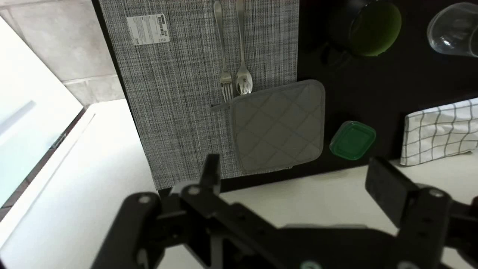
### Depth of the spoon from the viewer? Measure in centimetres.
52.7 centimetres

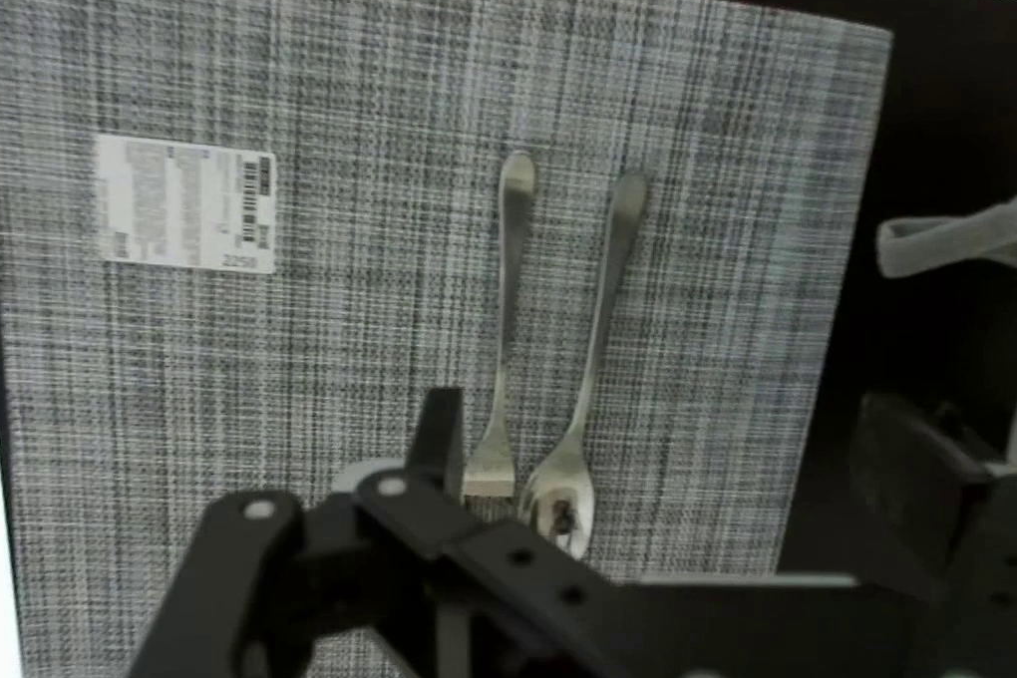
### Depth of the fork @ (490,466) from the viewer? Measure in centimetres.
30.9 centimetres

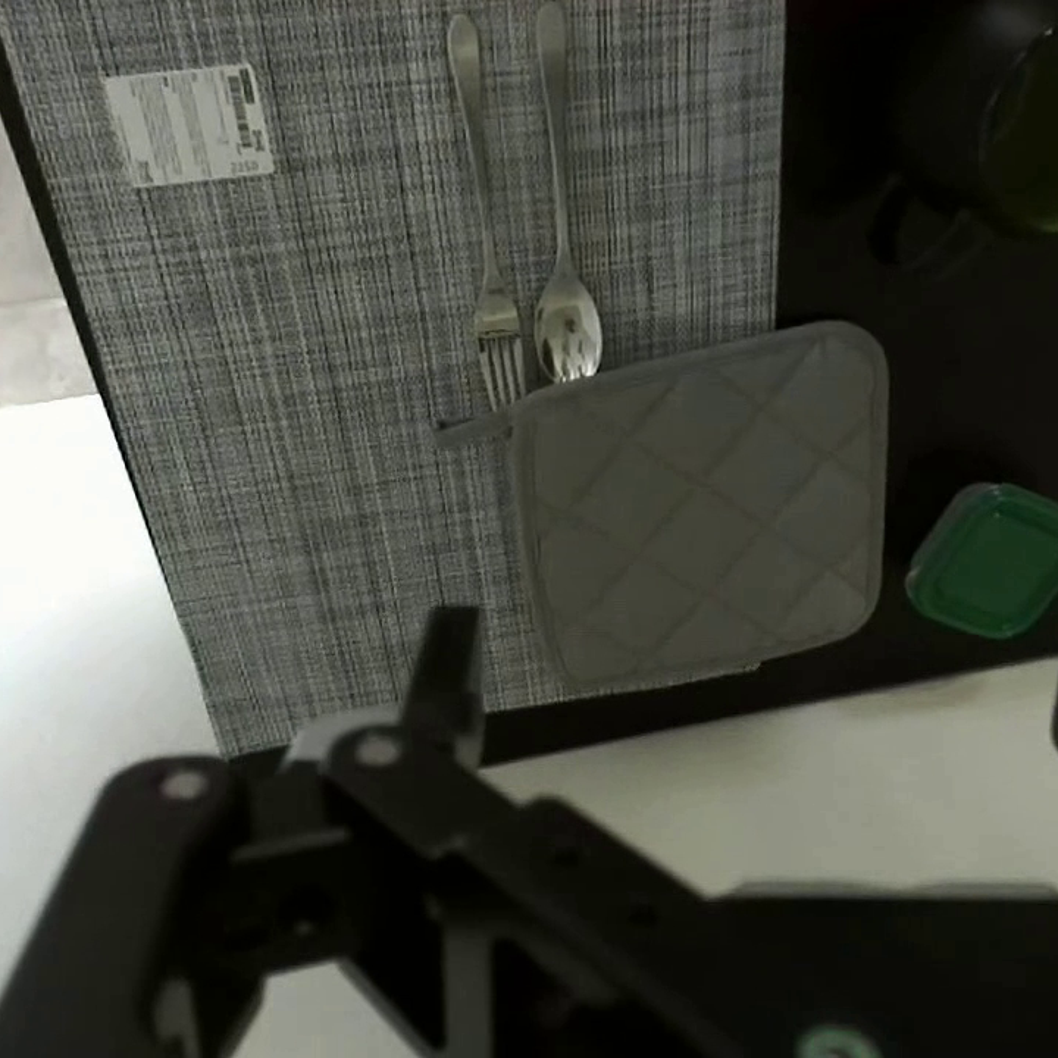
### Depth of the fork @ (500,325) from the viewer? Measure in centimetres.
52.5 centimetres

